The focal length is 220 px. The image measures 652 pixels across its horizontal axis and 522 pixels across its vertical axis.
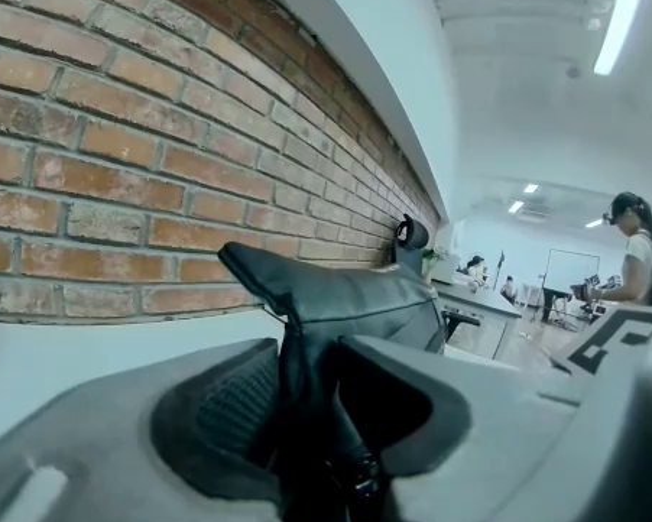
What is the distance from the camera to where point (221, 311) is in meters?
0.428

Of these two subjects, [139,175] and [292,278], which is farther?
[139,175]

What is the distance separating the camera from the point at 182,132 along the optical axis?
0.268m

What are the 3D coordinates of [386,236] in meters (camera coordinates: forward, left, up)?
(1.100, -0.313, 0.123)

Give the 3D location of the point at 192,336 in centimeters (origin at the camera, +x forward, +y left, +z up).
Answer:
(34.1, 23.1, -13.8)

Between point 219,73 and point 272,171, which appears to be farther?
point 272,171

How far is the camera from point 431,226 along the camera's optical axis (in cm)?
217.6

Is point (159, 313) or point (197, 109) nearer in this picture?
point (197, 109)

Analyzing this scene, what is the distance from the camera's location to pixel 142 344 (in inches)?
10.29

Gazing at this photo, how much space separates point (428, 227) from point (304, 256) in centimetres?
182.0

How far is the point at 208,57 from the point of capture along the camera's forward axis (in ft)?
0.808

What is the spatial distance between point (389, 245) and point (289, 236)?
2.520 feet

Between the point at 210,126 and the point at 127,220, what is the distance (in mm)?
206

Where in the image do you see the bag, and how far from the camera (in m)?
(340,295), 0.125 m

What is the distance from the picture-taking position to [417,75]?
2.143ft

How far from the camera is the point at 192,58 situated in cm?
22.9

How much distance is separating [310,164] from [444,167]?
53.31 inches

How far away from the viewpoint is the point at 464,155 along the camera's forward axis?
238.2 cm
